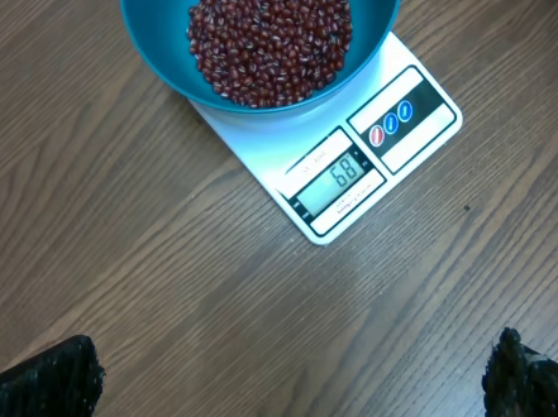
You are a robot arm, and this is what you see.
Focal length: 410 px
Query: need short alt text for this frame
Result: Bowl of red beans on a digital scale
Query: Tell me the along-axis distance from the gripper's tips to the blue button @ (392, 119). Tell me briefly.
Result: About 10 in, forward only.
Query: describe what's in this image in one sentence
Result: A blue bowl of dark red beans sits on a white digital kitchen scale on a brown wood-grain surface, with black gripper fingers at the bottom corners.
